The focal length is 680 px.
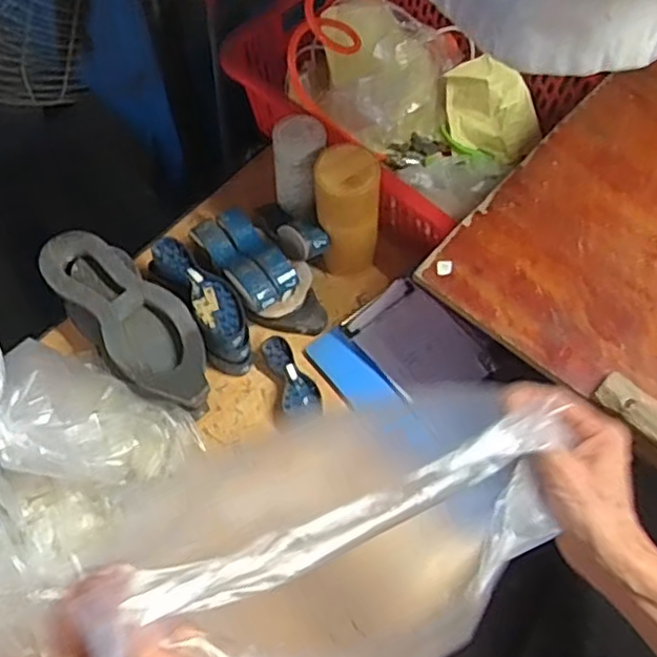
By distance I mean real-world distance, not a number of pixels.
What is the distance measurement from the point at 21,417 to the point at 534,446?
49.1 centimetres

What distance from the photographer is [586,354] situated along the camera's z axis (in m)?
0.675

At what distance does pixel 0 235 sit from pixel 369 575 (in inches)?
47.40

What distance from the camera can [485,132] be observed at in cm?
99.2

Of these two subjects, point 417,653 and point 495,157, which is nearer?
point 417,653

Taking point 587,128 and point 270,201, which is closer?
point 587,128

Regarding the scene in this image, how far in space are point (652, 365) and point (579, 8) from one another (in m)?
0.348

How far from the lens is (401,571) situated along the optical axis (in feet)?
2.377

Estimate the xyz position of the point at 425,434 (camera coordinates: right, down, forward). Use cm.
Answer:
(10.8, 11.8, 75.6)

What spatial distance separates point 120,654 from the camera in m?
0.351

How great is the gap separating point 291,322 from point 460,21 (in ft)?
1.474

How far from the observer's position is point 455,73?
3.208 feet

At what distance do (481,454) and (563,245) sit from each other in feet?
1.206

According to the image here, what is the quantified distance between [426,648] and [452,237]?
0.447 m

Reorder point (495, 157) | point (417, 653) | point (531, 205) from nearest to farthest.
point (417, 653), point (531, 205), point (495, 157)

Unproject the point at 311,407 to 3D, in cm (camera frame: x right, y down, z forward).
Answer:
(-2.1, 9.8, 84.9)

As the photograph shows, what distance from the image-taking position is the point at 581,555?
0.455 metres

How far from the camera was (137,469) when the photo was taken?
2.557ft

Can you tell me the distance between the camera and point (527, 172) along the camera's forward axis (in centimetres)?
77.4

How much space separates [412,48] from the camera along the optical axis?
3.124ft

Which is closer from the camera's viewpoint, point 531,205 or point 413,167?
point 531,205

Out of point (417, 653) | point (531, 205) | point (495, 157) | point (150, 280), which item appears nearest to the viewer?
point (417, 653)

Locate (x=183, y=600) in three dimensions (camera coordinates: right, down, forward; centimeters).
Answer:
(-7.6, 14.2, 35.9)
